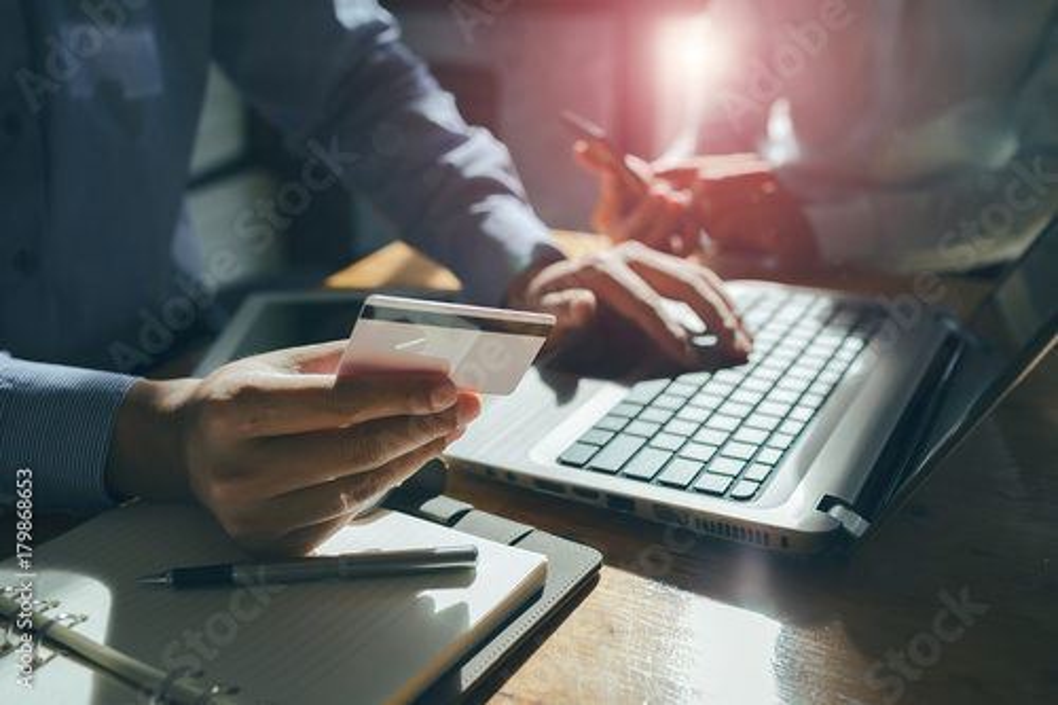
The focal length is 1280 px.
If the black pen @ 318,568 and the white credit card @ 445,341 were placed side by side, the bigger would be the black pen.
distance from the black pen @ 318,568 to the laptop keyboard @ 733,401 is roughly 281 millimeters
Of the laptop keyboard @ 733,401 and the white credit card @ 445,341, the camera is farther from the laptop keyboard.
